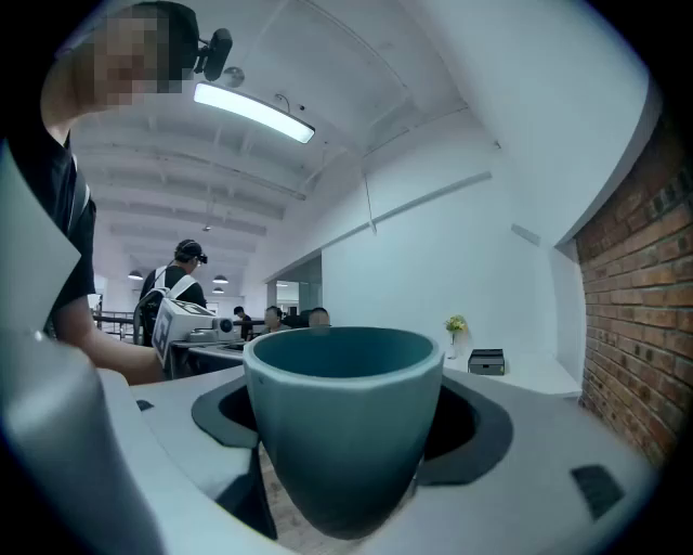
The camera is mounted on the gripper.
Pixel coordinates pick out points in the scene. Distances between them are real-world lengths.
Pixel 471,289 and pixel 356,160 sit about 7.0 ft from each other.
The difference in camera distance, pixel 262,180 minus pixel 356,160, is 1.3 ft.
Relative to the camera, pixel 357,155 sits at a depth of 6.3 ft.
Relative to the camera, pixel 341,306 sits at a depth of 6.9 ft.
The distance from the camera to pixel 471,289 comes out to 3.5 ft.
The image puts pixel 358,302 at a depth of 6.2 ft.
From the lens, pixel 368,221 is about 5.9 ft away.
